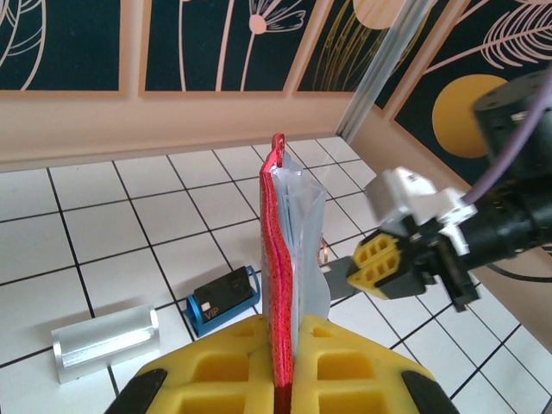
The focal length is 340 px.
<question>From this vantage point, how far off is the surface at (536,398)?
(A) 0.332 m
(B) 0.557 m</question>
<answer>(B) 0.557 m</answer>
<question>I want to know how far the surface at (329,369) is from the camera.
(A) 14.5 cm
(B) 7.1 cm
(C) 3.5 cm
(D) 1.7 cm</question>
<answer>(B) 7.1 cm</answer>
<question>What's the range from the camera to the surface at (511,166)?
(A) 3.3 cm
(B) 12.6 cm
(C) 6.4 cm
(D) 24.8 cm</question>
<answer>(D) 24.8 cm</answer>
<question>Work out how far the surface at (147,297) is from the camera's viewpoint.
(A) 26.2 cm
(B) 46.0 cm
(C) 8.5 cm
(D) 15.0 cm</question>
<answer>(B) 46.0 cm</answer>
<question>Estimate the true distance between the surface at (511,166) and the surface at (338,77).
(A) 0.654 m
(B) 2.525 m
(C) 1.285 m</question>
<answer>(A) 0.654 m</answer>
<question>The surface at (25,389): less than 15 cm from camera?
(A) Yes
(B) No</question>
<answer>(B) No</answer>
